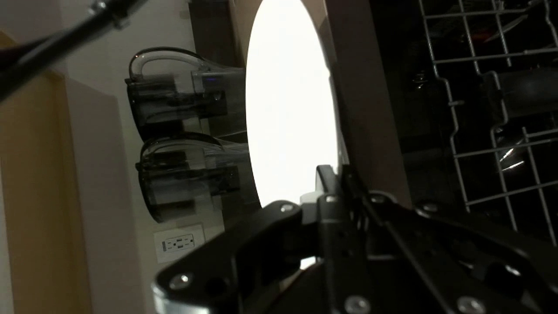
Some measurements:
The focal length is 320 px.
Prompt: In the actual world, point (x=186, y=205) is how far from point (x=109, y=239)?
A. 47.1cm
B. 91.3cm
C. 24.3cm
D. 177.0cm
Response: C

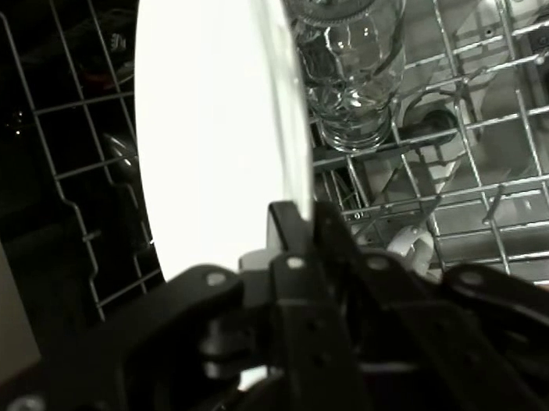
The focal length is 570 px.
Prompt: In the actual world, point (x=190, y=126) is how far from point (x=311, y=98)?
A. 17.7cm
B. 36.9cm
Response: A

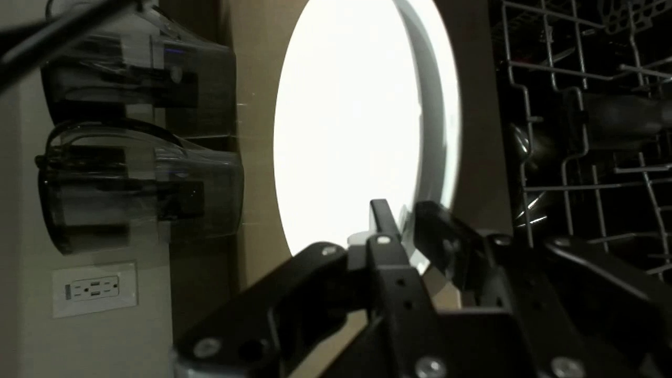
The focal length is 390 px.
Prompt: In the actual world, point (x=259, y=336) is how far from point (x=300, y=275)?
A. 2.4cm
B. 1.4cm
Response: A

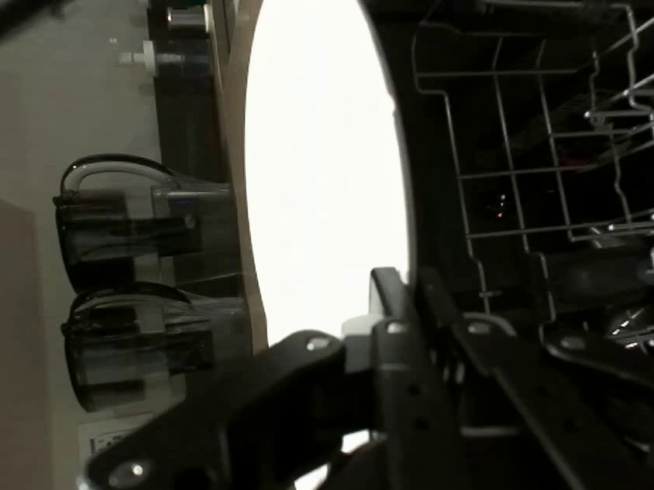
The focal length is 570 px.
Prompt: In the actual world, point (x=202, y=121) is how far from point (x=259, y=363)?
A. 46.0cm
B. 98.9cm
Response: B

